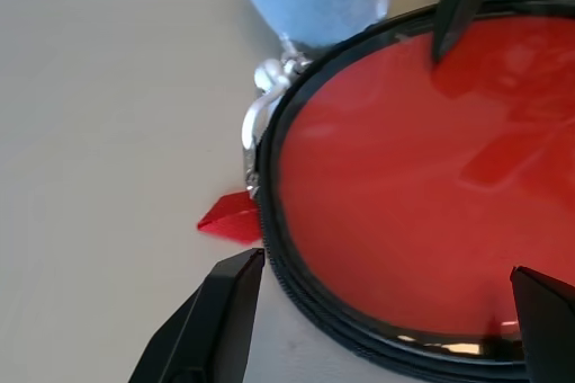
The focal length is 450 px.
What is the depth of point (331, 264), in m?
0.157
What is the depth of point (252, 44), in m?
0.243
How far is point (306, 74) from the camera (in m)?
0.203
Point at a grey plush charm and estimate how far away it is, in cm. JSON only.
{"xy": [317, 12], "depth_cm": 20.1}
